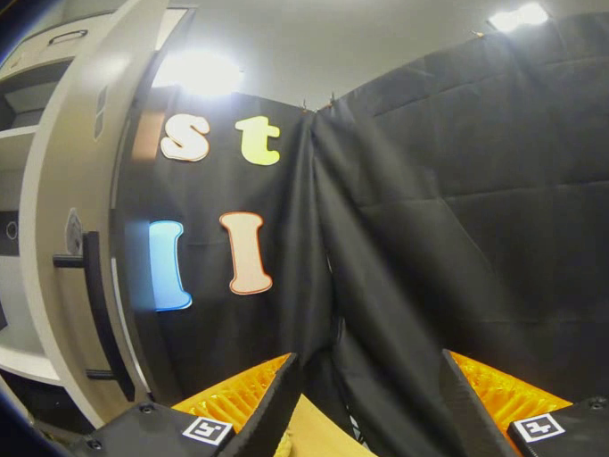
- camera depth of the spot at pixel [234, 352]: 34 in
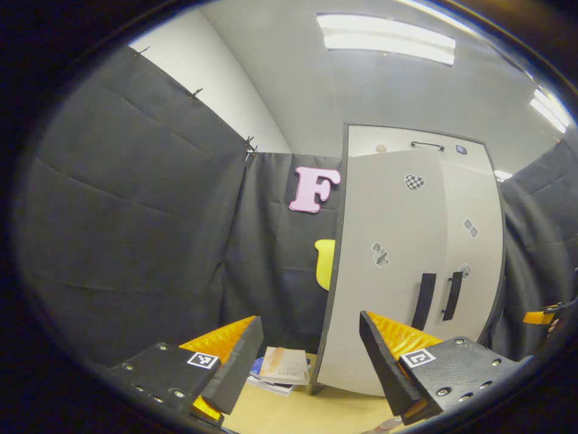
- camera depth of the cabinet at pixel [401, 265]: 14 in
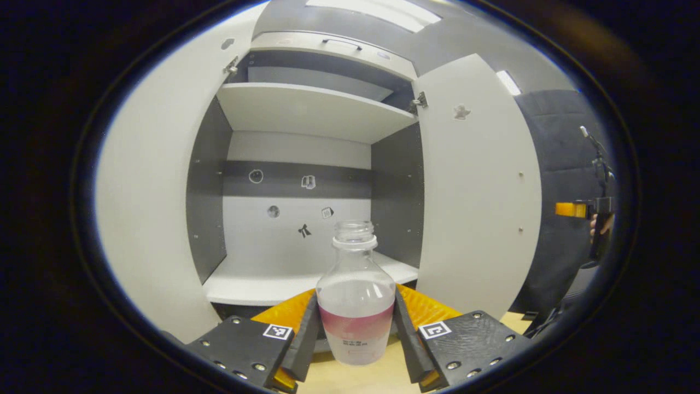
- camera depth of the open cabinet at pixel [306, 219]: 20 in
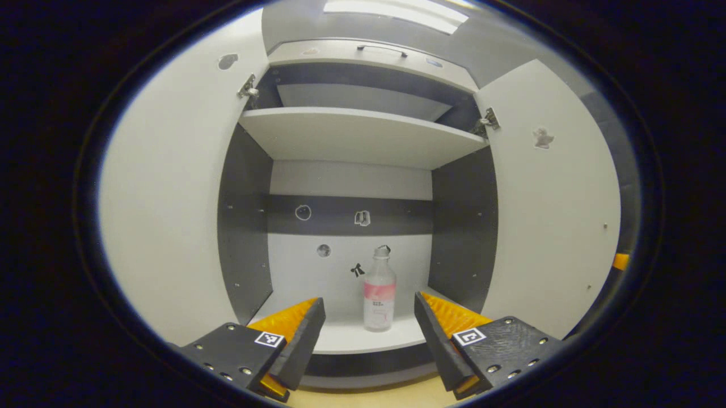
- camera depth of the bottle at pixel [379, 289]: 11 in
